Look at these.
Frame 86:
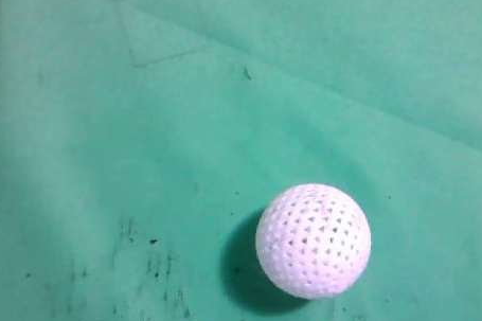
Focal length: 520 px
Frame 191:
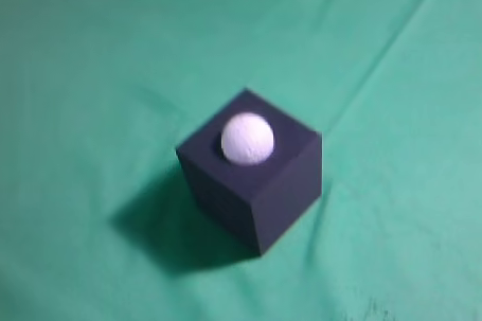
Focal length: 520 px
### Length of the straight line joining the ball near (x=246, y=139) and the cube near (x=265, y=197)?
4.5cm

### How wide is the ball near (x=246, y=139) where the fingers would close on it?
3.9cm

